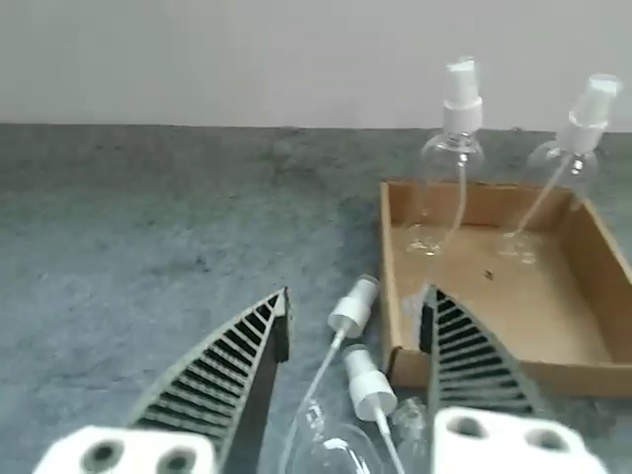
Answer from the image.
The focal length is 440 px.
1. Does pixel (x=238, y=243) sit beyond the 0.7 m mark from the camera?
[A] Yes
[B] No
B
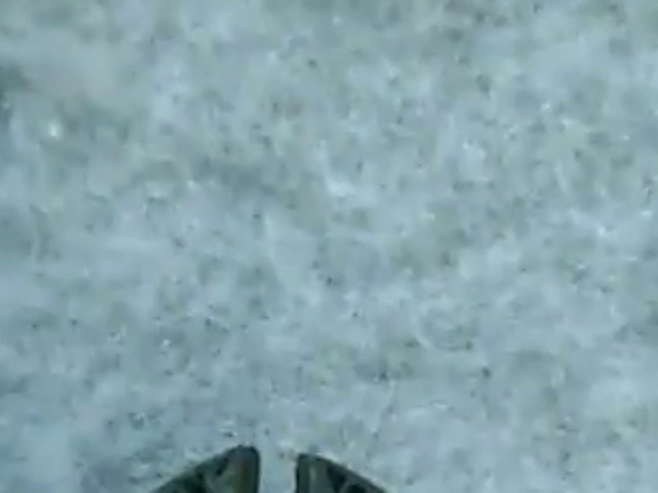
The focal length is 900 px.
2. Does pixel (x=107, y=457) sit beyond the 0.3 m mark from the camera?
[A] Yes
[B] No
B
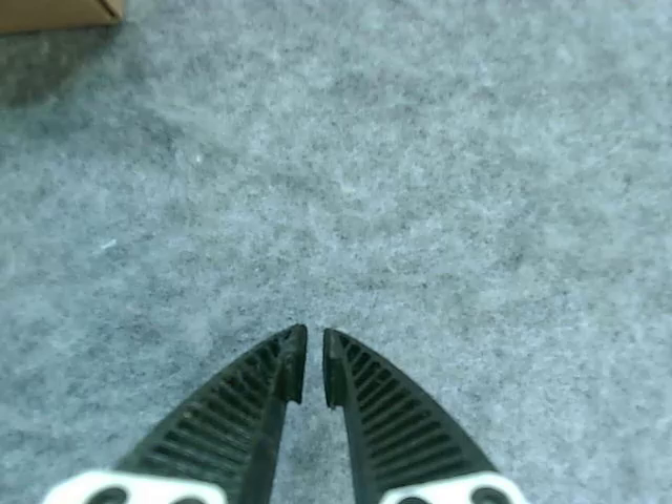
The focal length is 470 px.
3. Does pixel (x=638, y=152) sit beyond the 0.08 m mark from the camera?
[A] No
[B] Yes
B
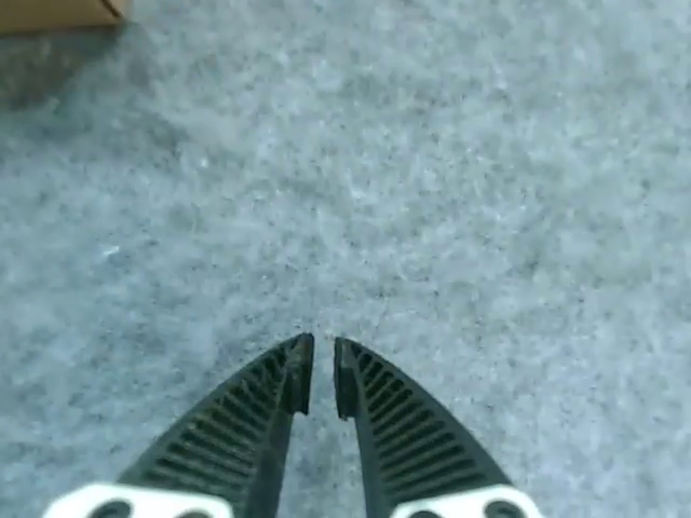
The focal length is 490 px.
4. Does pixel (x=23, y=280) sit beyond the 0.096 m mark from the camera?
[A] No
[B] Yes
B
